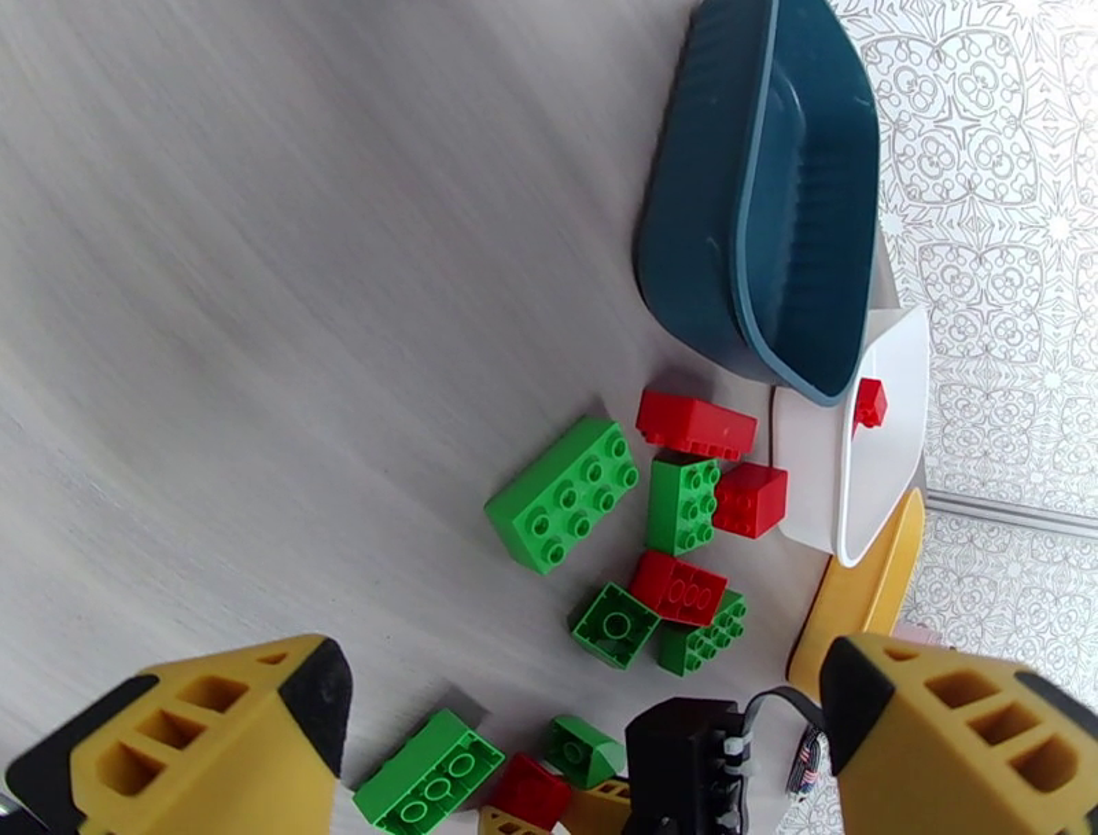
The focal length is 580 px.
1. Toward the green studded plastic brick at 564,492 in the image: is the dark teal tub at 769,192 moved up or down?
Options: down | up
down
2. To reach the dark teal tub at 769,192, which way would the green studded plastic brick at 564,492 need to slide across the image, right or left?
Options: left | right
right
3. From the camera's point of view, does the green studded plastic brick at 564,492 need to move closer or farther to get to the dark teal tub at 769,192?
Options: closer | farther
farther
